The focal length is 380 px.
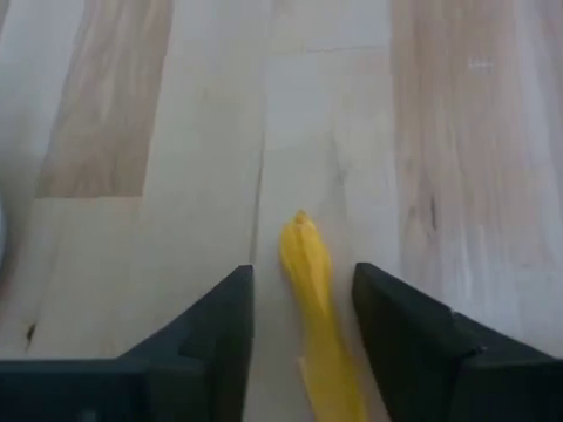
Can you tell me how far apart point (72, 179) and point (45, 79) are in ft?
0.174

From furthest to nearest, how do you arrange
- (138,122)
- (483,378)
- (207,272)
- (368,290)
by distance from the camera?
(138,122) > (207,272) > (368,290) > (483,378)

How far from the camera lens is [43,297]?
0.127 m

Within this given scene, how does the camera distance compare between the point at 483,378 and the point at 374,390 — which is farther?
the point at 374,390

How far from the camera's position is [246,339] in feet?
0.284

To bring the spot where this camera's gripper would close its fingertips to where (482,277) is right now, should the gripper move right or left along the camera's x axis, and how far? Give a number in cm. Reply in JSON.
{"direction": "right", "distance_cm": 4.8}

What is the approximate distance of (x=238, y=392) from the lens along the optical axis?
8.0 cm

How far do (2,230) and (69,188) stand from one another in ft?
0.084

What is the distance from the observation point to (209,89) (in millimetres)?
141

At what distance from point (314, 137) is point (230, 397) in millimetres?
84

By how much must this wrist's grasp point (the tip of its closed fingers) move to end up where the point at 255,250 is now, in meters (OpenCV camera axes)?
(-0.015, -0.007, 0.010)

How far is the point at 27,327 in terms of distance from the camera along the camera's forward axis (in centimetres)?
12.5

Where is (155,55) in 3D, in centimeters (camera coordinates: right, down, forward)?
(-5.1, -6.2, 15.1)

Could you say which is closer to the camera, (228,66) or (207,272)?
(207,272)

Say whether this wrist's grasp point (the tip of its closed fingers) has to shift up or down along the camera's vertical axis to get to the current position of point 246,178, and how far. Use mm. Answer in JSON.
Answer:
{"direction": "up", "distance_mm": 30}

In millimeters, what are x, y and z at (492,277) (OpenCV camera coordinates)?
(57, 18, 105)

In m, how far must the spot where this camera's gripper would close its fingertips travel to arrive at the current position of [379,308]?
0.028

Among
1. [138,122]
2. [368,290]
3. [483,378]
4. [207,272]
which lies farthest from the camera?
[138,122]

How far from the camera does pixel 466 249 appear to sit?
0.355 feet

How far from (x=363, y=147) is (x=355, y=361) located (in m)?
0.065

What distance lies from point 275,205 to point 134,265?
51 millimetres

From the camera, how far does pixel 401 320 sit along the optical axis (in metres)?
0.076

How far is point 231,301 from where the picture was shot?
0.261ft

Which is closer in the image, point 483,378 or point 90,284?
point 483,378

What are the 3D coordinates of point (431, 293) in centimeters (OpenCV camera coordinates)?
(4.1, 2.3, 10.6)

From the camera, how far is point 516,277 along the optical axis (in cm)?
10.4

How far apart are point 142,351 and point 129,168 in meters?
0.092
